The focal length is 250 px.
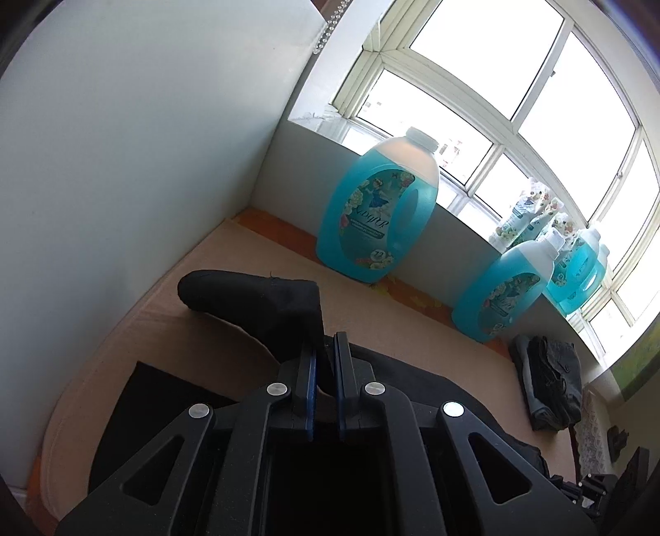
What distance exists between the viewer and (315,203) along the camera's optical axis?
46.3 centimetres

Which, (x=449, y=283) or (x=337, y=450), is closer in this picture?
(x=337, y=450)

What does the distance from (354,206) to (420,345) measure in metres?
0.25

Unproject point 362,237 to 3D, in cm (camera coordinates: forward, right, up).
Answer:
(40.1, 5.8, 5.9)

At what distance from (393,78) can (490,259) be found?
3.016 ft

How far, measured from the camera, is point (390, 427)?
0.06 metres

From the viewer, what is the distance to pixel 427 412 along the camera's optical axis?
2.63 inches

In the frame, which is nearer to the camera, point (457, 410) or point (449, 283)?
point (457, 410)

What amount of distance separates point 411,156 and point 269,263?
0.871 feet

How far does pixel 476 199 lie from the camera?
3.411 feet

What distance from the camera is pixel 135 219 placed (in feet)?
0.57

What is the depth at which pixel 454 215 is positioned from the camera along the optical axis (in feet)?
1.39

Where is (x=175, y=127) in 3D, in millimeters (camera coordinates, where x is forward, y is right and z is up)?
(159, -126, 123)

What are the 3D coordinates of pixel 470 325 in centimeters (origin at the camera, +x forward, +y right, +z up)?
(47.6, 31.0, -11.2)

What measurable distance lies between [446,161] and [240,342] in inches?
46.39

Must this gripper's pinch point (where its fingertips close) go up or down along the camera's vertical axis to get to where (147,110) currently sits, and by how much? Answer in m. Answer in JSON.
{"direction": "up", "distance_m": 0.149}

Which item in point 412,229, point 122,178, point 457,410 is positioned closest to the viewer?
point 457,410

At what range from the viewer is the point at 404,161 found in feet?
1.09

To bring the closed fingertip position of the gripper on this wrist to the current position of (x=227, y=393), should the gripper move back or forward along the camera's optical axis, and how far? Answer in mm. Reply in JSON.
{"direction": "forward", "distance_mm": 82}

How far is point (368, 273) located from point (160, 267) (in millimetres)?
329

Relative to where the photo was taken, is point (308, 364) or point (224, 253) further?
point (224, 253)

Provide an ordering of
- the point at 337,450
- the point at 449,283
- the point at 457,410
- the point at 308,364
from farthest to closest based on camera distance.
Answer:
1. the point at 449,283
2. the point at 337,450
3. the point at 308,364
4. the point at 457,410

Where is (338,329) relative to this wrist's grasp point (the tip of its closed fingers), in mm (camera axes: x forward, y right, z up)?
(213, 18, -41)

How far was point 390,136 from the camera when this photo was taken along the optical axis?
100.4cm

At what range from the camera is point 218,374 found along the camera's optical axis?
0.729ft

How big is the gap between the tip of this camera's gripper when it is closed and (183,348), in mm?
177

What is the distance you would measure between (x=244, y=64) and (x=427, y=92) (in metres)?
1.03
